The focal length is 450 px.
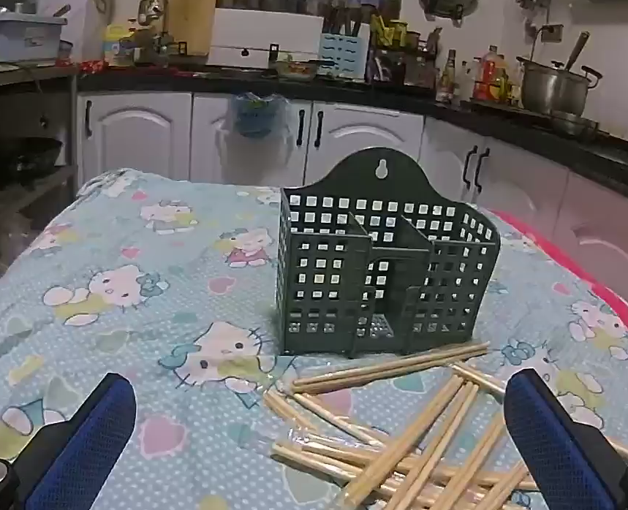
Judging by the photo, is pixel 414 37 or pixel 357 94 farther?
pixel 414 37

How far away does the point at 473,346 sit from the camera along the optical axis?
381mm

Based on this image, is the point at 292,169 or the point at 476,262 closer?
the point at 476,262

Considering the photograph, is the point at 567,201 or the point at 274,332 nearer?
the point at 274,332

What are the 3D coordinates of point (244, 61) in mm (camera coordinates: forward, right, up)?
(1891, -313, 877)

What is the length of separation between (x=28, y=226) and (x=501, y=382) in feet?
4.072

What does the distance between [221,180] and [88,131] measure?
520 millimetres

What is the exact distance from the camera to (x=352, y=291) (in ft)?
1.135

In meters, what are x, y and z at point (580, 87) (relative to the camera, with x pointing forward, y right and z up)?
(1.122, 0.803, 0.508)

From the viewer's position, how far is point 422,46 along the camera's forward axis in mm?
1885

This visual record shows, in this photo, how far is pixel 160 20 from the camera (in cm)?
161.1

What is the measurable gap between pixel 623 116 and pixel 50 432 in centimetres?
163.3

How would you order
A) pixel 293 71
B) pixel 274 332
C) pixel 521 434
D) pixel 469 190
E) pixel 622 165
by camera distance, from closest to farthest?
pixel 521 434, pixel 274 332, pixel 622 165, pixel 469 190, pixel 293 71

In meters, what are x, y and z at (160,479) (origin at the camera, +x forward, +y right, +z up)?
(0.225, -0.088, -0.129)

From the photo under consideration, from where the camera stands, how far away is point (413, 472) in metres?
0.235

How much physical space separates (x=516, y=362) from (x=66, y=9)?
5.095 ft

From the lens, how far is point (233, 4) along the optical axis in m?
1.820

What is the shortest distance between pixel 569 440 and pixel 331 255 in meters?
0.260

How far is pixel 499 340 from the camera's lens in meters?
0.410

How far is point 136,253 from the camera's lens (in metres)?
0.496

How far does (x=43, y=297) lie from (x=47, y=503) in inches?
15.03

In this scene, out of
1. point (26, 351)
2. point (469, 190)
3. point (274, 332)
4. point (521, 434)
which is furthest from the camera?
point (469, 190)

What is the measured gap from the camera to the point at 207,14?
1.766 meters
